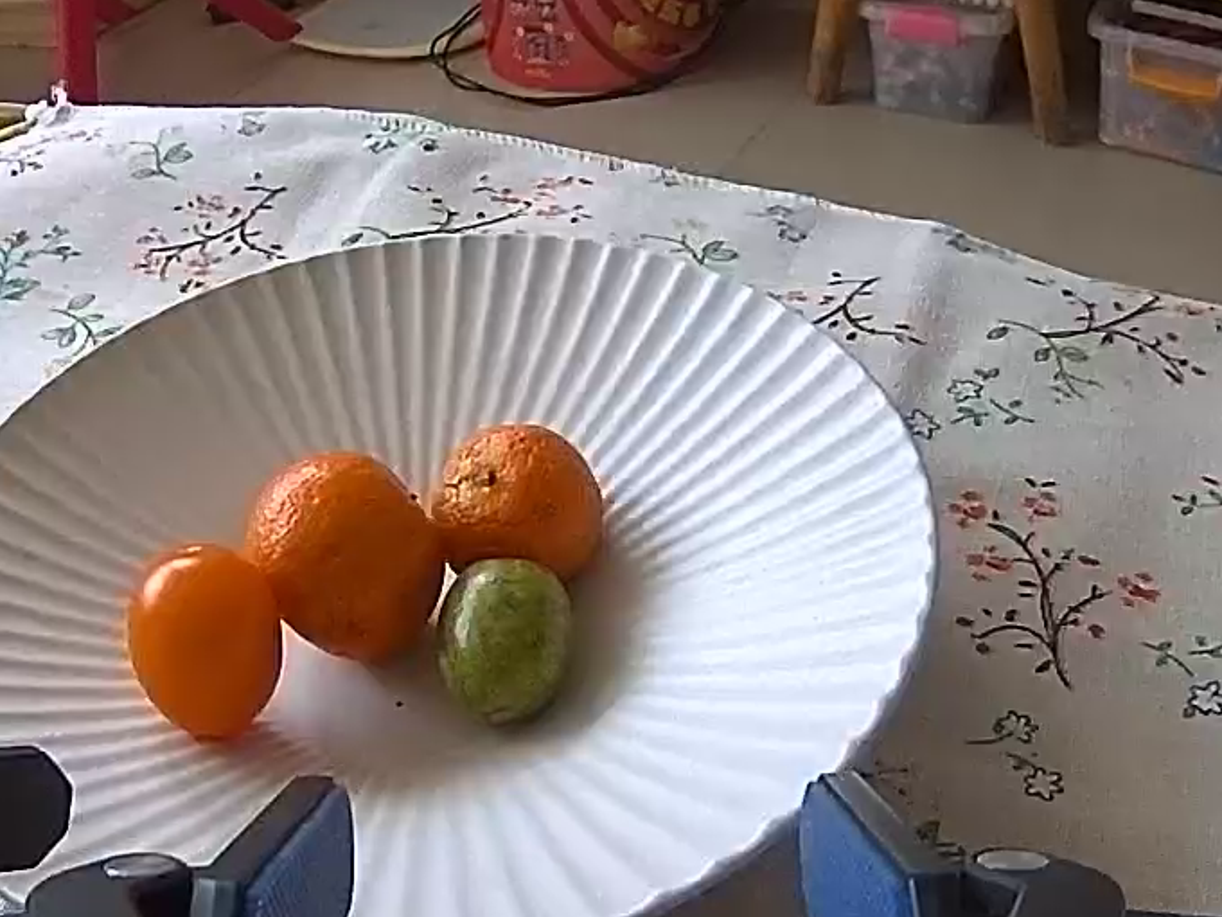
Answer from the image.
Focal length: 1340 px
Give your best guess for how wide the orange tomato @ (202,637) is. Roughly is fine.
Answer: 3 centimeters
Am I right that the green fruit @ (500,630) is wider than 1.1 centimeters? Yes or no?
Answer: Yes
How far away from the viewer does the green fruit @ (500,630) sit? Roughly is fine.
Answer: 25 centimeters
